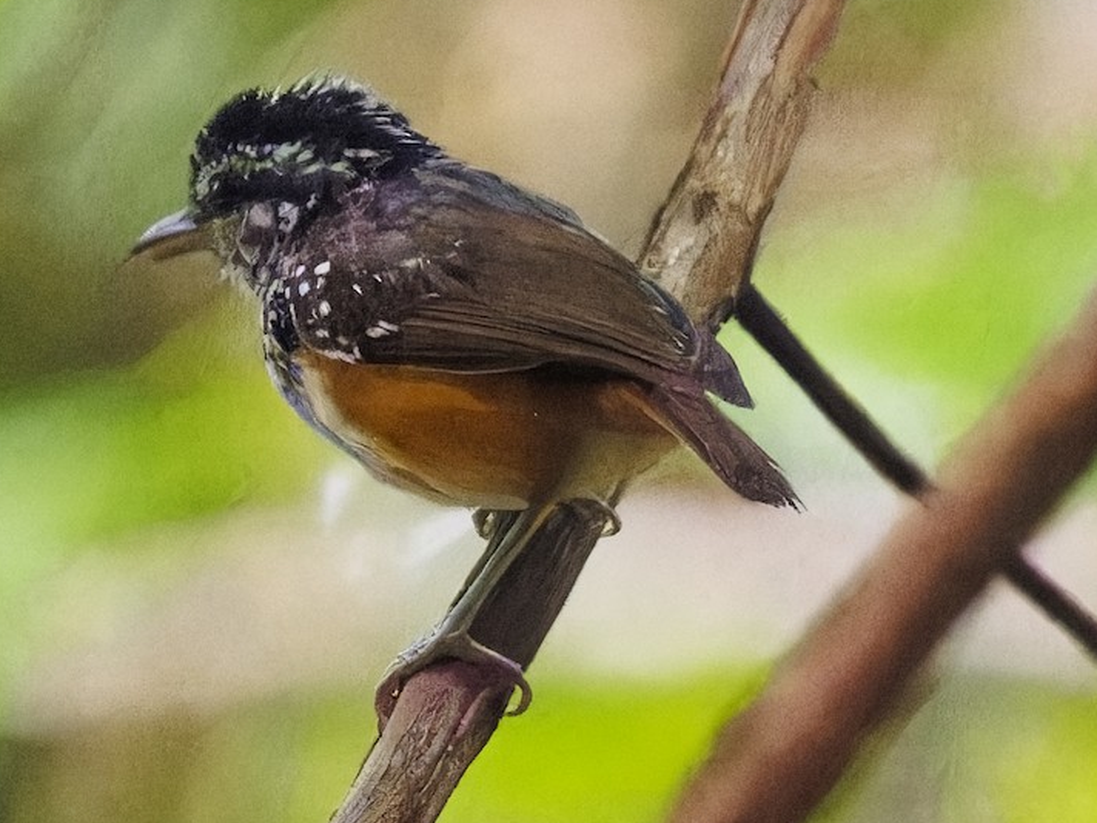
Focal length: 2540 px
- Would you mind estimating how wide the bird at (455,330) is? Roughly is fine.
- roughly 0.04 metres
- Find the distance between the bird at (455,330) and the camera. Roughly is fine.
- roughly 0.31 metres
